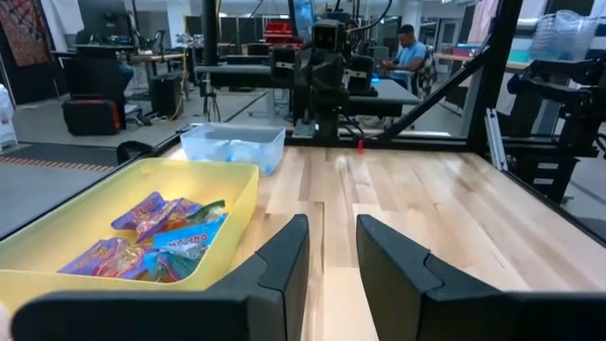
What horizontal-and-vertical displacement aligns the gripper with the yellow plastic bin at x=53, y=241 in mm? left: 261, down: 110
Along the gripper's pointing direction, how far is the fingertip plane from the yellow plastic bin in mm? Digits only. 162
